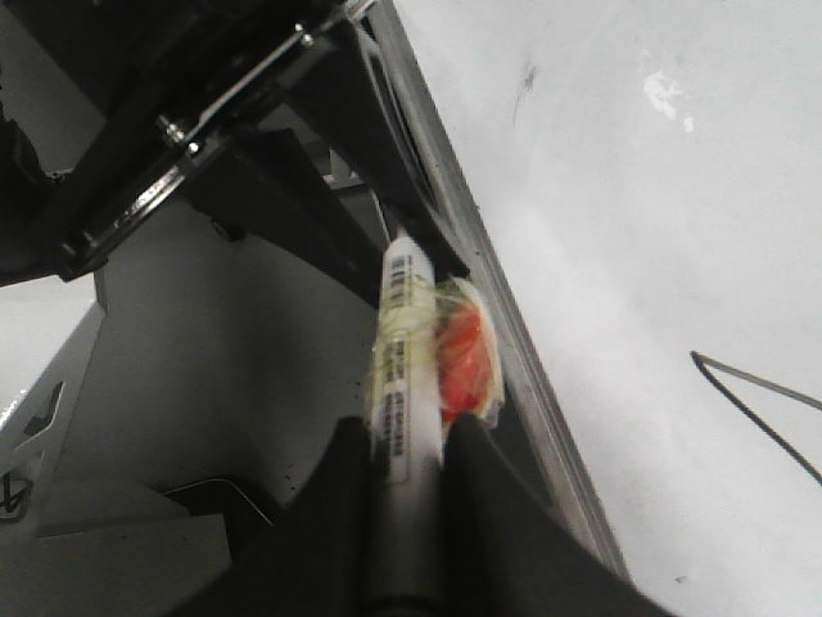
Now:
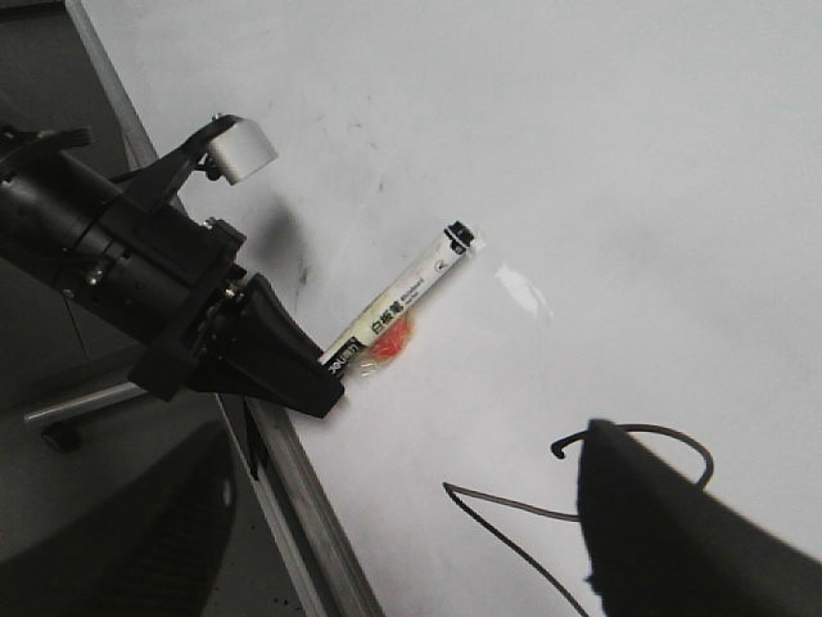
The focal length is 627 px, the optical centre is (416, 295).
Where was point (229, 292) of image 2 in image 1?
moved
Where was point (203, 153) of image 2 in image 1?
moved
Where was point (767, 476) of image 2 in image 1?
out of view
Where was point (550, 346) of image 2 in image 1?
out of view
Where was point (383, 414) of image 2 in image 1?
[618, 258]
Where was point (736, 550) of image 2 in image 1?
on the gripper
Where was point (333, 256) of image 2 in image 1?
[574, 53]
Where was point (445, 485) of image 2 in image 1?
[693, 354]
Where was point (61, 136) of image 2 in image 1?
moved
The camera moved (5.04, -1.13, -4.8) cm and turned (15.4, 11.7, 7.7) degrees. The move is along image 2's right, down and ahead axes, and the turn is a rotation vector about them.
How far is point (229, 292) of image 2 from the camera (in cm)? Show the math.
In image 1: it moved, so can't triangulate
Depth by eye: about 29.2 cm
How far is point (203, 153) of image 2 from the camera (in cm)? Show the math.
In image 1: it moved, so can't triangulate
Depth by eye: about 28.4 cm
